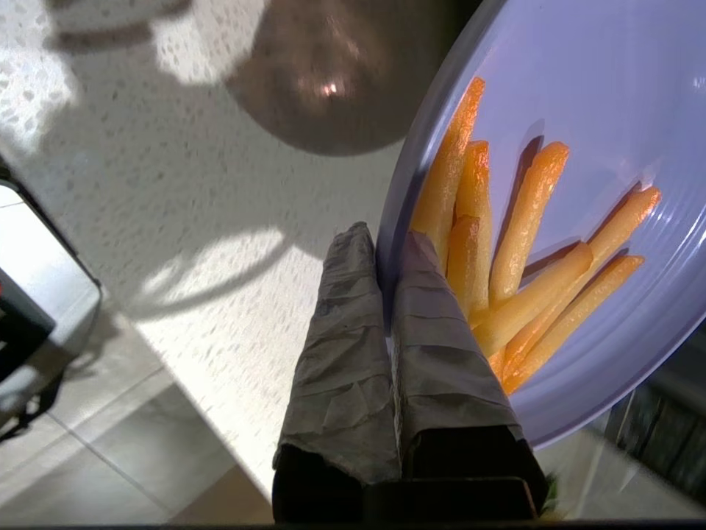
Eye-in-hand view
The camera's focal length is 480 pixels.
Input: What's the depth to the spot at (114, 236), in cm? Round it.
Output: Roughly 20 centimeters.
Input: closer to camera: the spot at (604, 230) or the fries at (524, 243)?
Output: The fries at (524, 243).
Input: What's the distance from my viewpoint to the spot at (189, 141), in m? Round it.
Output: Roughly 0.20 meters.
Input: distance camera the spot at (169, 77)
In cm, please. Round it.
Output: Roughly 19 centimeters.
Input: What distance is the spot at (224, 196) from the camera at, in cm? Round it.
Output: Roughly 23 centimeters.
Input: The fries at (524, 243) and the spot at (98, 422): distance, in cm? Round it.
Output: Roughly 130 centimeters.
